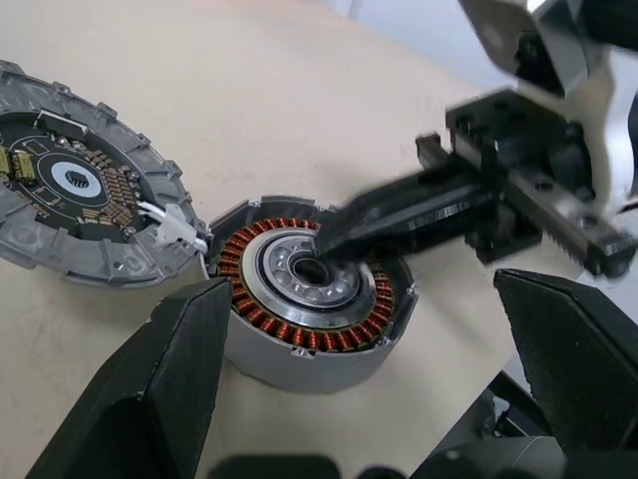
The camera's distance to the spot at pixel [146, 225] comes out to 13.6 cm.
The distance from the camera to the motor housing @ [310, 289] is 14.4 cm.
The camera depth at the lid @ [75, 195] is 12.2 cm.
The distance of the motor housing @ [310, 289] from the lid @ [75, 195] is about 8.3 cm.
Along the optical axis, the spot at pixel [581, 65] is offset behind the spot at pixel [617, 441] by 5.0 cm.
The Euclidean distance from the spot at pixel [617, 441] to the spot at pixel [522, 221] measures 10.4 cm.
The depth of the spot at pixel [525, 194] is 12.7 cm.
In this image, the depth of the spot at pixel [346, 416] is roughly 14.6 cm.
